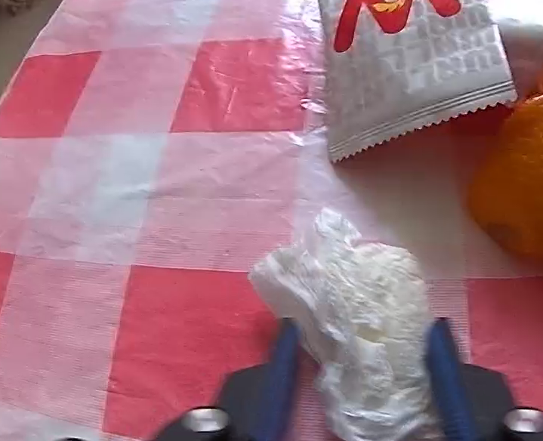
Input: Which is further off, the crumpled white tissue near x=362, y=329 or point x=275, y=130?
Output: Point x=275, y=130.
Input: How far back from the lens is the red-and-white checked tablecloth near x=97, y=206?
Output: About 16.9 cm.
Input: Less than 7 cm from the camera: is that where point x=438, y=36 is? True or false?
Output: False.
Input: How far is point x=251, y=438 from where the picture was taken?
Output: About 7.9 cm.
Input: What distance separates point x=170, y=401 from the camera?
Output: About 13.0 cm.
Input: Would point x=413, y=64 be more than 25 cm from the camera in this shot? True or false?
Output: False.
